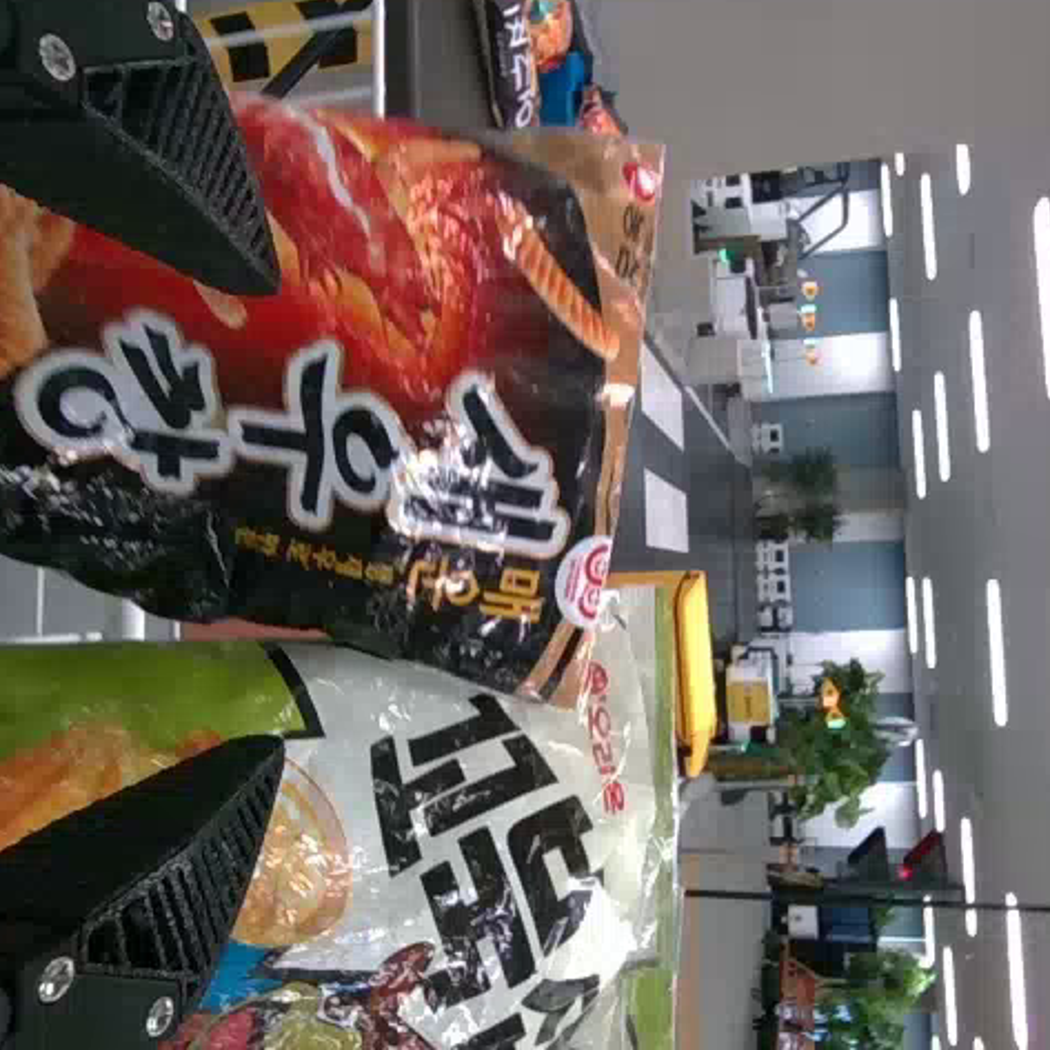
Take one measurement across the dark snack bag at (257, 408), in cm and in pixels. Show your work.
True size ≈ 13.1 cm
Edge pixels: (231, 616), (295, 109)
Size in pixels = √((295 - 231)² + (616 - 109)²) = 511 px
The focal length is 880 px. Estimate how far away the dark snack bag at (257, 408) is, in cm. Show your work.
Distance = focal length · true size / size in pixels = 880 · 13.1 / 511 = 22.6 cm
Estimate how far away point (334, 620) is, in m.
0.222
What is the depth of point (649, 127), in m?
1.936
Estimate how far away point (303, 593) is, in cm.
22.0
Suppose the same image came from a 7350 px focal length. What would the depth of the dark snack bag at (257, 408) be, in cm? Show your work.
Distance = focal length · true size / size in pixels = 7350 · 13.1 / 511 = 188.4 cm
